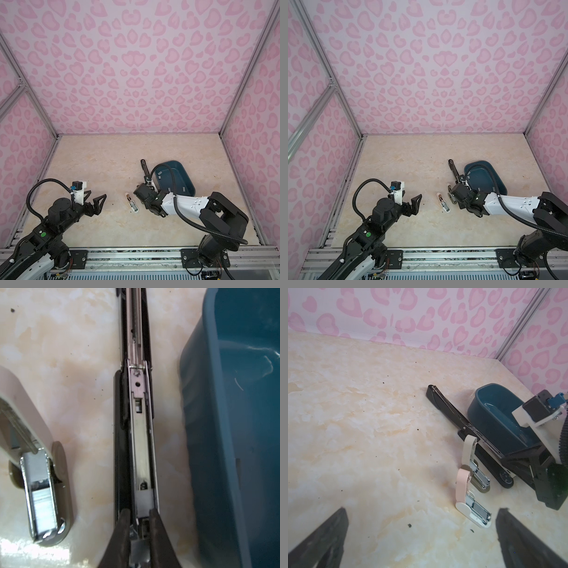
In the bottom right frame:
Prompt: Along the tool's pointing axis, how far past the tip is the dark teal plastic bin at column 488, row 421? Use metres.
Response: 0.267 m

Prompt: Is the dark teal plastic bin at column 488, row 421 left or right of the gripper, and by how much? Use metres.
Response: 0.162 m right

